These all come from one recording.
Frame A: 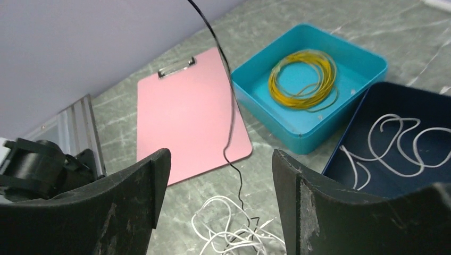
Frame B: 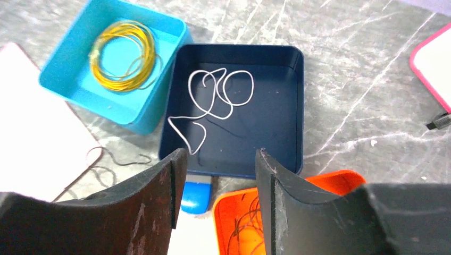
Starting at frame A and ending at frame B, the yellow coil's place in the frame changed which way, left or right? Left
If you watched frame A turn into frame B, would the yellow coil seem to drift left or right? Left
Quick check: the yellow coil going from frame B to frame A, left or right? Right
